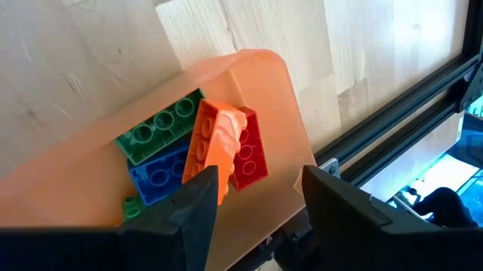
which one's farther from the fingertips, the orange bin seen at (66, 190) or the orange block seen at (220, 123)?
The orange bin
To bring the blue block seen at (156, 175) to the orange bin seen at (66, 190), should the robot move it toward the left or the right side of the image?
Left
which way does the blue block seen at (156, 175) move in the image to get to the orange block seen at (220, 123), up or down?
Up
